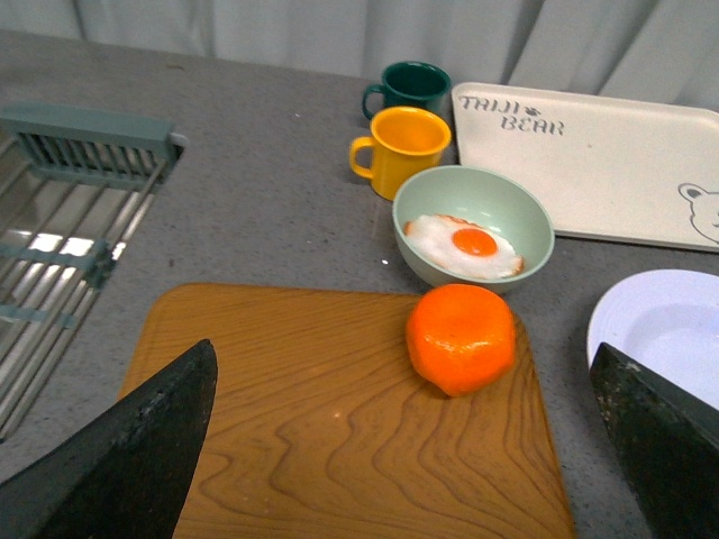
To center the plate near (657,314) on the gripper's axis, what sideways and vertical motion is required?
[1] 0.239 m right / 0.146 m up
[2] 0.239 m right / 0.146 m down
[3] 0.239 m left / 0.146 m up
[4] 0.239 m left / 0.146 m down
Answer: 2
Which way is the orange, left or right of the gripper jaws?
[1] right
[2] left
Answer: 1
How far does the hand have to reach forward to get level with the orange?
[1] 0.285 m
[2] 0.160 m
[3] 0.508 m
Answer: 2
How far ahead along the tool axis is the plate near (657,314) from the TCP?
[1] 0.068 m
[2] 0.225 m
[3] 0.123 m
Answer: 2
